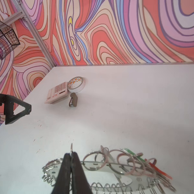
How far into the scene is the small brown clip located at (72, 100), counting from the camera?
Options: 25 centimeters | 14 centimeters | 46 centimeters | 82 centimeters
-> 46 centimeters
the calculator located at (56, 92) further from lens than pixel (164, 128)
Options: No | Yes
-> Yes
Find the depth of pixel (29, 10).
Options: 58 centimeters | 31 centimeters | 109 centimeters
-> 58 centimeters
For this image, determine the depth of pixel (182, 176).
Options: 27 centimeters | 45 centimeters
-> 27 centimeters
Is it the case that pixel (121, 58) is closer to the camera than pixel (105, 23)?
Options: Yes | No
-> No
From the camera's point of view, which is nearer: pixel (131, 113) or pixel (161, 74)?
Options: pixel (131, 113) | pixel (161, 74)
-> pixel (131, 113)
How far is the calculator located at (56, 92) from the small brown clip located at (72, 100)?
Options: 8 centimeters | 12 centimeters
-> 12 centimeters
